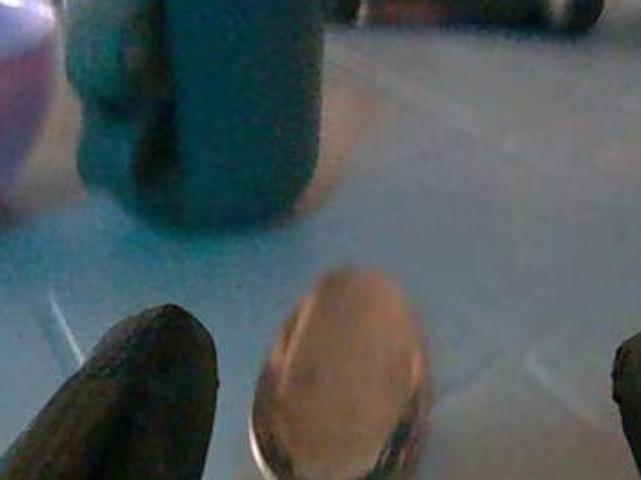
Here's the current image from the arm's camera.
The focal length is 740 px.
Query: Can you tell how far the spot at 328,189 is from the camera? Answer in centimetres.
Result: 26.9 cm
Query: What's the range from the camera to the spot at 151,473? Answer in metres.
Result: 0.074 m
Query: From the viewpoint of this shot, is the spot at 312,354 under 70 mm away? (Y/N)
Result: N
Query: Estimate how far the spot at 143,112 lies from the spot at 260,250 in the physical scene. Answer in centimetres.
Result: 5.5 cm
